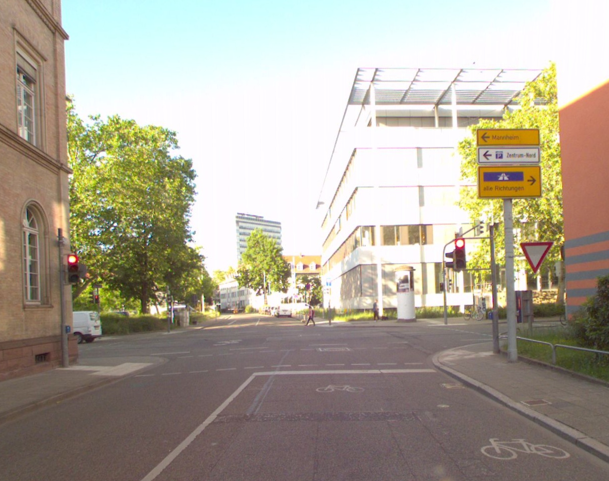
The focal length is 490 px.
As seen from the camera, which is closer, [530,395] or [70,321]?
[530,395]

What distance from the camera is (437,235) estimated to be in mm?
47682

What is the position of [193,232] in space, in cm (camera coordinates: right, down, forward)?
(-1009, -48, 4589)

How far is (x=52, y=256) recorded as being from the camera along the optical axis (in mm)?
14631

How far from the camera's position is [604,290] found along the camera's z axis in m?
8.96

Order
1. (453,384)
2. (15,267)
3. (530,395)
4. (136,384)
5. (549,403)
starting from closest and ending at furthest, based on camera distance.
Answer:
1. (549,403)
2. (530,395)
3. (453,384)
4. (136,384)
5. (15,267)

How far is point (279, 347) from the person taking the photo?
58.1ft

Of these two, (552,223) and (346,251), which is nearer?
(552,223)

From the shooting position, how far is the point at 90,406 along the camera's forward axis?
852cm

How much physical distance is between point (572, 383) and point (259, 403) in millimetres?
5316

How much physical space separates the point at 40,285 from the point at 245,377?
7.31m

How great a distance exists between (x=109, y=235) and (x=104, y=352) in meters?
21.0

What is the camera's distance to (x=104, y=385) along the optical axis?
11.2 meters

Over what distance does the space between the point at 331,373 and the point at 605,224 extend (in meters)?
10.1

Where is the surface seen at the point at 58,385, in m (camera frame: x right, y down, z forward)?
(-5.26, 3.12, 10.46)

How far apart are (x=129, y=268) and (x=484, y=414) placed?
4529cm

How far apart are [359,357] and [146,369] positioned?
6.07 metres

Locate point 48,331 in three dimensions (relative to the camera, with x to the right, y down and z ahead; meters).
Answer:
(-7.16, 2.59, 13.89)

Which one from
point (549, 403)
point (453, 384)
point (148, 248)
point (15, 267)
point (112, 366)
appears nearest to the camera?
point (549, 403)

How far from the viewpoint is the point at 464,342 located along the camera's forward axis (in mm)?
17410

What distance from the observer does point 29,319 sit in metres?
12.9

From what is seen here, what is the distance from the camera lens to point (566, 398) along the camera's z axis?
22.5ft

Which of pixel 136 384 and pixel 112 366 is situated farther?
pixel 112 366
